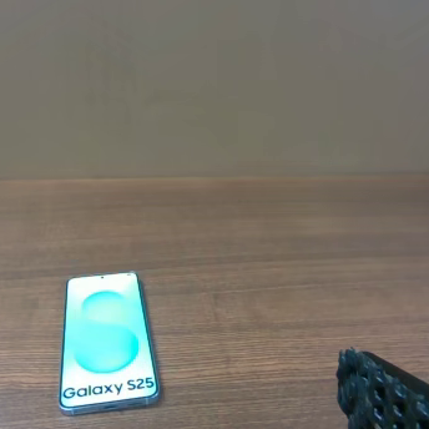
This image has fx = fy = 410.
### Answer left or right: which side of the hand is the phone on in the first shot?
Left

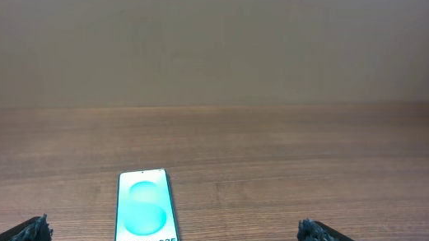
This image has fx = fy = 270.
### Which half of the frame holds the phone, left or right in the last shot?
Left

